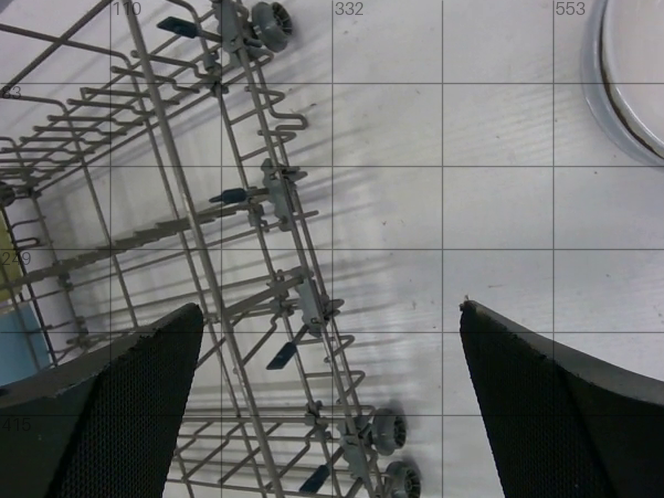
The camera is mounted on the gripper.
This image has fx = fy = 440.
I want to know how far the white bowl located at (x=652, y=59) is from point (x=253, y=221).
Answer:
26.0 cm
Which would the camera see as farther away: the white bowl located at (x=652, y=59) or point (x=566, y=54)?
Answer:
point (x=566, y=54)
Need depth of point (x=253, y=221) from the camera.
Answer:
34.0 cm
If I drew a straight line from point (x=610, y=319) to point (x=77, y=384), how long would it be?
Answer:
29.2 cm
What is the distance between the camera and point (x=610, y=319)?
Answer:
26.9 cm
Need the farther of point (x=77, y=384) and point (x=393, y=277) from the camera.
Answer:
point (x=393, y=277)
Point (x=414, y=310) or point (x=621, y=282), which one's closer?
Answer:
point (x=621, y=282)
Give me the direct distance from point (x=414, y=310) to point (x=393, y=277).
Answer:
3.0 cm
